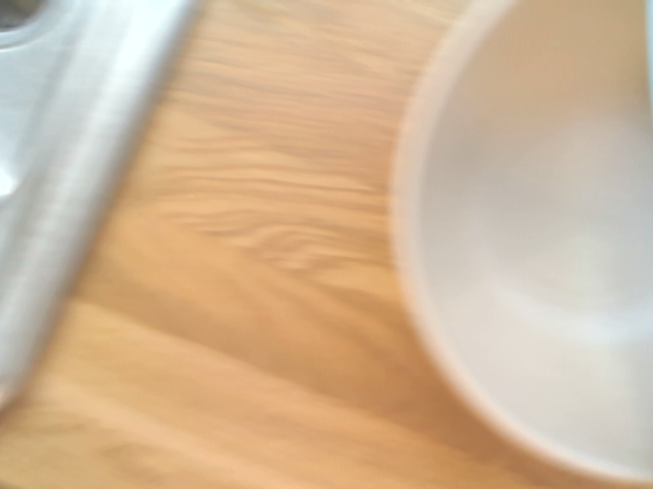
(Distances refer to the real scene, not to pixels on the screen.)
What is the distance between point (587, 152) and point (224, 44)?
17.8 centimetres

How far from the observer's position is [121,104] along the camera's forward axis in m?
0.31

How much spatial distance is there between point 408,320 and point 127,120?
171mm

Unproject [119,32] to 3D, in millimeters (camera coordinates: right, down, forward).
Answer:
(-102, -101, 305)

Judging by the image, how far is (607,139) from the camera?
0.946 feet

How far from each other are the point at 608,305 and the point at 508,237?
56 millimetres

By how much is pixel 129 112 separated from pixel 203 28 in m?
0.06

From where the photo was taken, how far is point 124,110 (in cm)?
30.7

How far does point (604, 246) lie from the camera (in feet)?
0.96

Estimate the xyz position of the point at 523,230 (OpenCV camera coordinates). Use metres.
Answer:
(0.093, -0.004, 0.293)

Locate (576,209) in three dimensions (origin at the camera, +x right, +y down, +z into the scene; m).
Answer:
(0.117, -0.014, 0.293)

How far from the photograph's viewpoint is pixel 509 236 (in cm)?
29.3

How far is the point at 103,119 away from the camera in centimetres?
30.8

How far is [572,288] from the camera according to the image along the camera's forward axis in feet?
0.96

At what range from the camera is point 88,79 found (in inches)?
12.14

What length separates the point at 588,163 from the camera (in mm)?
290

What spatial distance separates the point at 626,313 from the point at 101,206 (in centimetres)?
25.9
